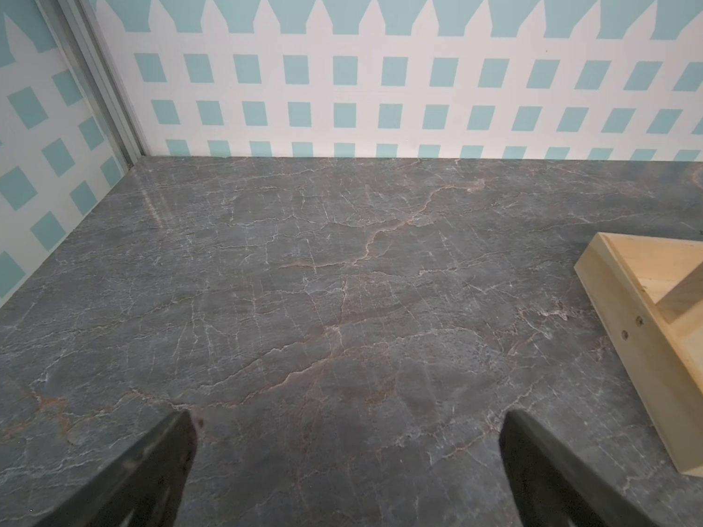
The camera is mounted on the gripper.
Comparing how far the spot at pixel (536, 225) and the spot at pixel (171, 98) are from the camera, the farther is the spot at pixel (171, 98).
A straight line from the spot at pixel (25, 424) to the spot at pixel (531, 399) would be 30.7 centimeters long.
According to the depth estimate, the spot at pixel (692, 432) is 17.5 centimeters from the camera.
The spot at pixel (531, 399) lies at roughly 20.4 centimeters from the camera.
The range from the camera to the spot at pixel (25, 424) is 18.0 centimeters.
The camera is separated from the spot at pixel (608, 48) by 36.6 centimeters.
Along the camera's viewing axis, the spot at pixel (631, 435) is 19.2 centimeters out.
